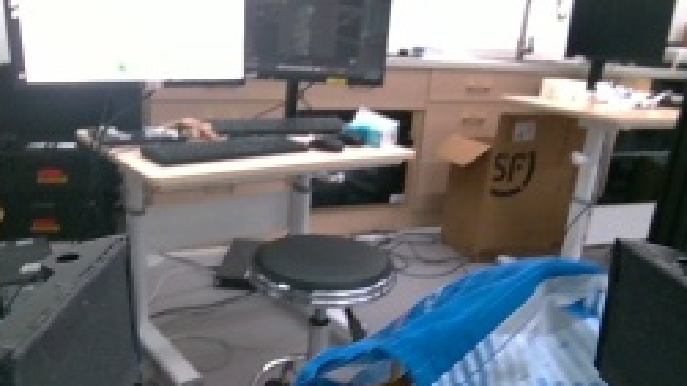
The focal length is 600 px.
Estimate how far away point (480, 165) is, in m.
2.505
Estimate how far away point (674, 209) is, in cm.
131.8
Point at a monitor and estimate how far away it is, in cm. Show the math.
Location: (127, 4)
Edge pixels: (6, 4), (242, 4)
Apparent span = 242 - 6 = 236 px
Real span: about 58.0 cm
Distance from the camera = focal length * real span / apparent span = 600 * 58.0 / 236 = 147.5 cm
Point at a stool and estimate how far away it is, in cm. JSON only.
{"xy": [318, 272], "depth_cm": 121.8}
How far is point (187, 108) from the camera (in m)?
2.349
